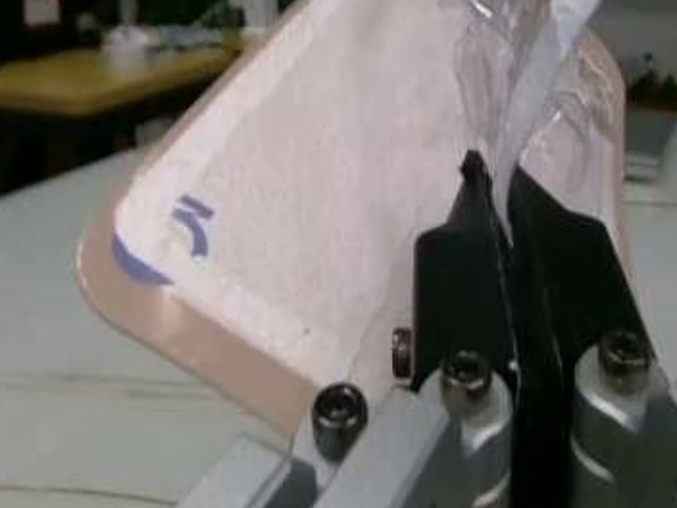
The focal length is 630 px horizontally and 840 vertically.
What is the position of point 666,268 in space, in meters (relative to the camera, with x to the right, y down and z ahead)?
(0.233, 0.009, 0.415)

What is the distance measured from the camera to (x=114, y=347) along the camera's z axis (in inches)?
15.79

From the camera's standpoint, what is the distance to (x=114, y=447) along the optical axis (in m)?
0.328

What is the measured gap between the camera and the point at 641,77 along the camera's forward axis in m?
1.912

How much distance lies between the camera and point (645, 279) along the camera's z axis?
40.5 centimetres

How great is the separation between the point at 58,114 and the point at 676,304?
119.9 centimetres

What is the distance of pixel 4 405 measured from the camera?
0.364m

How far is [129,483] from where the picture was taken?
0.307 meters

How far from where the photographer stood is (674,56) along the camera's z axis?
2052mm

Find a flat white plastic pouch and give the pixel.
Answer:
(341,158)

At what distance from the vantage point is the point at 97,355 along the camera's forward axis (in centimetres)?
39.8

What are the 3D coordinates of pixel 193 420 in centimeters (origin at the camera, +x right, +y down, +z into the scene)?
(-7.3, 6.4, 33.9)

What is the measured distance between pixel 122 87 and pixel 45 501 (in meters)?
1.112
